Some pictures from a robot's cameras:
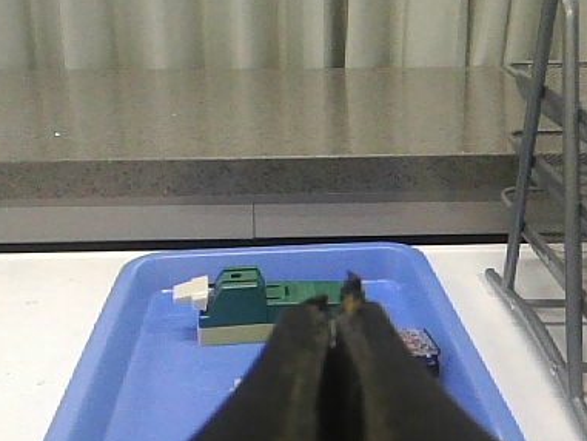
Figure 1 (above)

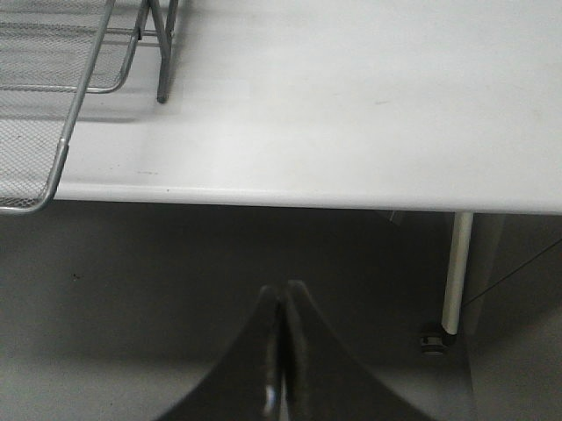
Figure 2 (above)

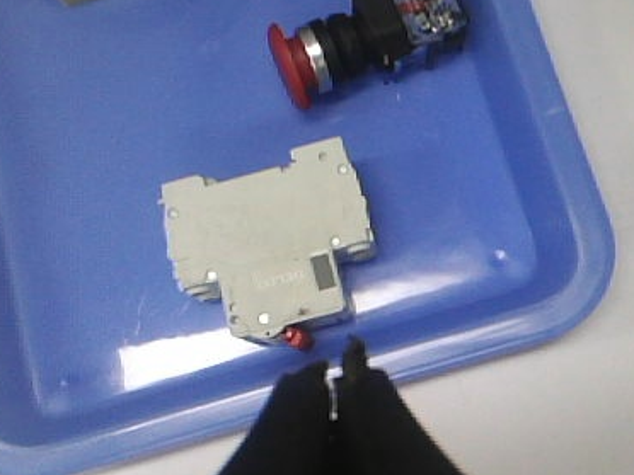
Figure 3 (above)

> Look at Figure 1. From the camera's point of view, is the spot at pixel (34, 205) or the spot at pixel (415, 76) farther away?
spot at pixel (415, 76)
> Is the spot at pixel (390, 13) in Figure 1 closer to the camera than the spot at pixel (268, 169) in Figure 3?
no
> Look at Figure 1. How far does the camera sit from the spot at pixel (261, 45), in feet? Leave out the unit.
4.0
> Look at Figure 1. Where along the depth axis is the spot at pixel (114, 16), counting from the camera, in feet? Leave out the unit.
4.0
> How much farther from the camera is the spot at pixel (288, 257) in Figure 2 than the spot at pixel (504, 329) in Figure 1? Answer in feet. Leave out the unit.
1.9
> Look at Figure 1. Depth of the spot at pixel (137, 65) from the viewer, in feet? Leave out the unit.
4.1
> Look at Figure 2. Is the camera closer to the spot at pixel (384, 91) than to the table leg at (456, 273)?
yes
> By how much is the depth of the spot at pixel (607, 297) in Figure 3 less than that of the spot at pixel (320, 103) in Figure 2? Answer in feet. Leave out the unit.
0.5
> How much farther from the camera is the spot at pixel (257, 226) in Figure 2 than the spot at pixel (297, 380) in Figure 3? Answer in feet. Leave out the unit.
3.6
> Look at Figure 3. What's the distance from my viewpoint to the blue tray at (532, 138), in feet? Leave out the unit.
1.1
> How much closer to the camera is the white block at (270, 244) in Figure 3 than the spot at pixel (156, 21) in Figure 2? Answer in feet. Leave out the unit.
0.5
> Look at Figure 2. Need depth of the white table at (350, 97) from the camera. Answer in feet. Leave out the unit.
1.6
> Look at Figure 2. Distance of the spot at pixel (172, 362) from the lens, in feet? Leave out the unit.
3.5
